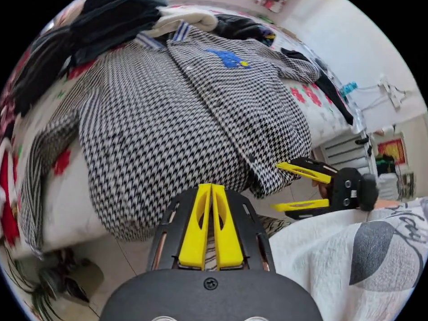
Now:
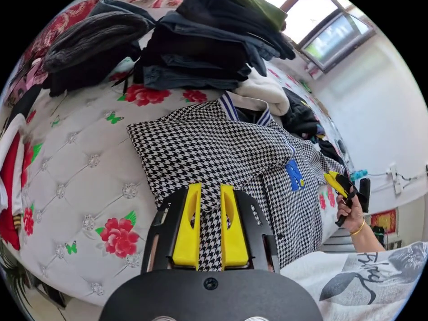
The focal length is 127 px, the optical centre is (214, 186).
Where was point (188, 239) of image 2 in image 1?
moved
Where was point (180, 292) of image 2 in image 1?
on the gripper
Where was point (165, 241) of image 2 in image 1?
on the gripper
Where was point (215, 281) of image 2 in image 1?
on the gripper
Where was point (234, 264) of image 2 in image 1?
on the gripper
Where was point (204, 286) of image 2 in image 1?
on the gripper
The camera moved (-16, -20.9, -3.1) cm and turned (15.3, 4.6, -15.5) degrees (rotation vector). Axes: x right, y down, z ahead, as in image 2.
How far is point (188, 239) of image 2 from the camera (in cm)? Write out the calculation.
Same point in image 1: it moved, so can't triangulate
Depth by eye ≈ 7.2 cm
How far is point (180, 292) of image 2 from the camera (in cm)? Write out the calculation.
Same point in image 1: it moves with the camera, so can't triangulate
Depth by eye ≈ 4.2 cm
